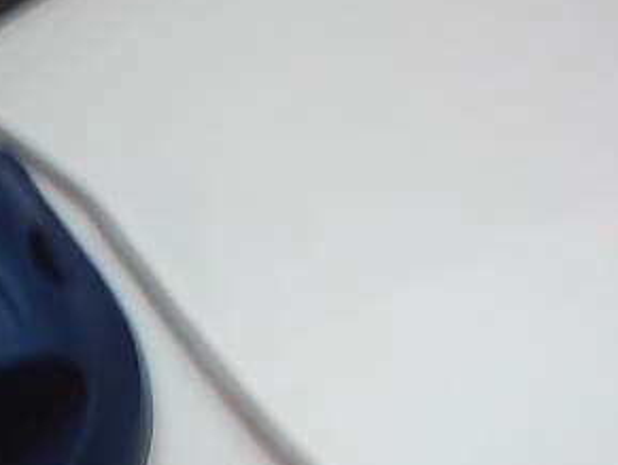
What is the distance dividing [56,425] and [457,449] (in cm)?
12.5

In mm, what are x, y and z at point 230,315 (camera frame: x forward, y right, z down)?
(323, -26, 28)

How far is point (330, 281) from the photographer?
12.23 inches

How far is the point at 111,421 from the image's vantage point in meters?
0.287

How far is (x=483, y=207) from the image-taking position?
30.0 centimetres

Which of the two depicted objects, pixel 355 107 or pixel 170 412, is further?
pixel 355 107

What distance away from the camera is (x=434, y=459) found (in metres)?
0.250

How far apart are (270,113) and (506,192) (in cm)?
12.0

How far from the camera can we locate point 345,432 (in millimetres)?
270

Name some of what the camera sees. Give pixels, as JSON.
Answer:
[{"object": "grey cable", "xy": [283, 451]}]

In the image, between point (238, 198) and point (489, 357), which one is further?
point (238, 198)

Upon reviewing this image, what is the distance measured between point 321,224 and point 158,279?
0.220 ft

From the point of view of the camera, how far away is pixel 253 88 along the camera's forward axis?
405 mm

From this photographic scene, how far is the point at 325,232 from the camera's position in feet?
1.072

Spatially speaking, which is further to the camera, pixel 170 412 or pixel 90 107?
pixel 90 107

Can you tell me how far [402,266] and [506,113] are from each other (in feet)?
0.210

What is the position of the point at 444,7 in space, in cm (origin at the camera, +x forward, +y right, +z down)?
(37.6, 5.1, -8.5)

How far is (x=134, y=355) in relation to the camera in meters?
0.321
